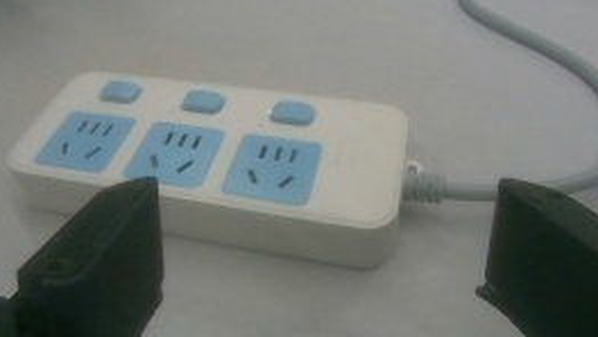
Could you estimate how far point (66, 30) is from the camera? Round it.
That's 0.33m.
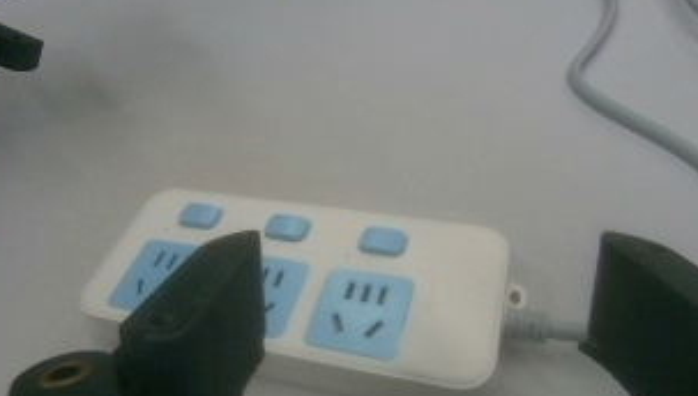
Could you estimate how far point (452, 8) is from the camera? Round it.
That's 0.38m.
